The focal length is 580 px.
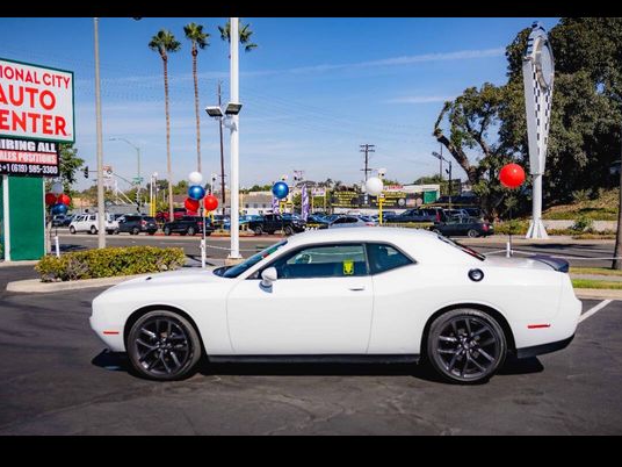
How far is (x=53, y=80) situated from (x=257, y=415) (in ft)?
66.9

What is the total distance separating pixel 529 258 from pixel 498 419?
244 cm

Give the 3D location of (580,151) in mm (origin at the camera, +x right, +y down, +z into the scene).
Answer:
(19212, -5826, 41324)

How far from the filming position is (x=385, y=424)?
4676mm

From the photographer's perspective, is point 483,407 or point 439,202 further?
point 439,202

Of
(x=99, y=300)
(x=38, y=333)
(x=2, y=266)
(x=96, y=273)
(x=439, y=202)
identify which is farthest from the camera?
(x=439, y=202)

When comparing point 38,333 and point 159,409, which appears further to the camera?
point 38,333

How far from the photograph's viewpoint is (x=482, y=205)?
144ft

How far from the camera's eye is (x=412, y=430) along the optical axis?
4.54 metres

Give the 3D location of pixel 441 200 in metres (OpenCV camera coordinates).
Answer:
(12.93, -3.28, 57.60)

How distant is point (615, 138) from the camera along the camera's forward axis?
43420 mm

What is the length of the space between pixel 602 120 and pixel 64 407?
44.1 metres

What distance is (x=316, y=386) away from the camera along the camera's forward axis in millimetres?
5678

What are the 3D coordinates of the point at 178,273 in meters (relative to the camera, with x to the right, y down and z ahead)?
(-1.50, 0.45, 6.59)

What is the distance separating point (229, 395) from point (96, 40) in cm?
1784

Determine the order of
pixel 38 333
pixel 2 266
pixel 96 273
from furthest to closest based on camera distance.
pixel 2 266, pixel 96 273, pixel 38 333

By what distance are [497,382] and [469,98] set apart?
39091 millimetres

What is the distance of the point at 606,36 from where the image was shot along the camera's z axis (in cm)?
4411

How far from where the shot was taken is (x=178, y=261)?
51.2 ft

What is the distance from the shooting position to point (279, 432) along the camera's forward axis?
14.9 feet

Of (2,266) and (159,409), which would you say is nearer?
(159,409)

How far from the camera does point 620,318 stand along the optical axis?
9075mm

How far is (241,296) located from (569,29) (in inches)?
1856
